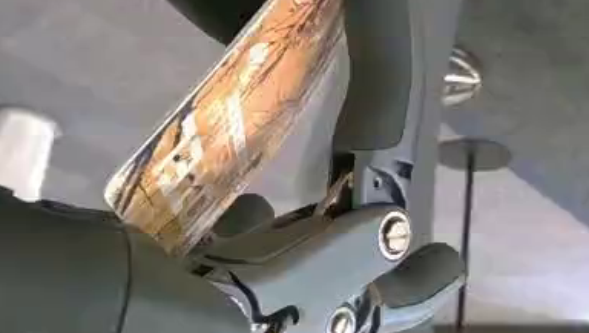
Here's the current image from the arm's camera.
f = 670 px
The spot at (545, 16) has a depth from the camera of 5 ft.
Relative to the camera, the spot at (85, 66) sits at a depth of 7 ft.
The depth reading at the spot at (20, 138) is 9 ft.
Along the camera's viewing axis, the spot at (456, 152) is 8 ft out.
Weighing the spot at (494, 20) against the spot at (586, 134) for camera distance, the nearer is the spot at (494, 20).
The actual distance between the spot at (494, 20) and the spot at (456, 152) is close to 3 ft.
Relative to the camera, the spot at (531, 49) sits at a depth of 6 ft.
